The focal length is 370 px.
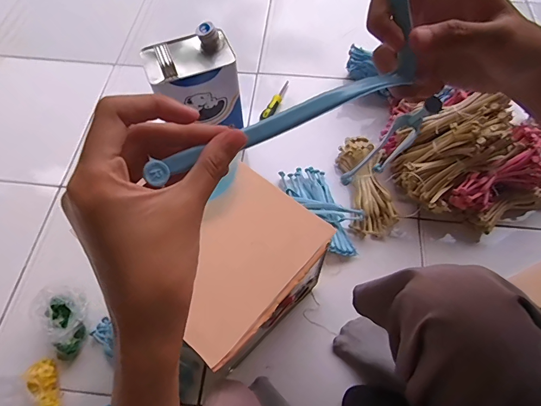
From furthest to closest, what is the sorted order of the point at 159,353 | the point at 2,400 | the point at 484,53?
the point at 2,400 → the point at 484,53 → the point at 159,353

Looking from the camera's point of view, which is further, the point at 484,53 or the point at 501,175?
the point at 501,175

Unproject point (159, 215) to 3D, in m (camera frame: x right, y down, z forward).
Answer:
(-0.053, 0.006, 0.180)

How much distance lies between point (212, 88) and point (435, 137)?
17.25 inches

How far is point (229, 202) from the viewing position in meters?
0.531

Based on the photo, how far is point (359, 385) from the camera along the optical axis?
63.4cm

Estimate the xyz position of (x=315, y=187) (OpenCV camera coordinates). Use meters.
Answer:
(0.096, -0.033, 0.797)

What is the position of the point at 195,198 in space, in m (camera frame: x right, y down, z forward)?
(-0.038, -0.002, 0.189)

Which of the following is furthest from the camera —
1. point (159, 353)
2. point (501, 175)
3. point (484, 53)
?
point (501, 175)

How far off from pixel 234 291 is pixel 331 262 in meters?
0.308

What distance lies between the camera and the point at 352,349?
640 mm

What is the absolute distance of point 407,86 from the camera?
0.233 metres

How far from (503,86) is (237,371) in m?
0.574

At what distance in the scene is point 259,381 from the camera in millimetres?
620

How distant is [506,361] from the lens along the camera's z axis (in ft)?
1.011

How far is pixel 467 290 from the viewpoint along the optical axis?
1.057 ft

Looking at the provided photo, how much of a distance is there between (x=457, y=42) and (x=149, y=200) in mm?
187

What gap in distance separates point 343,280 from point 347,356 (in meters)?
0.138

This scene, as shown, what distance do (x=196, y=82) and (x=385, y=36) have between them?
52.8 cm

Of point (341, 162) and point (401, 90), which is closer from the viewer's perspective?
point (401, 90)

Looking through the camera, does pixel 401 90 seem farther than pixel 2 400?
No

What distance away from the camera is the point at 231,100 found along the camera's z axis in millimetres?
756

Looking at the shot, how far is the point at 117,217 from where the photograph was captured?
16.8 centimetres
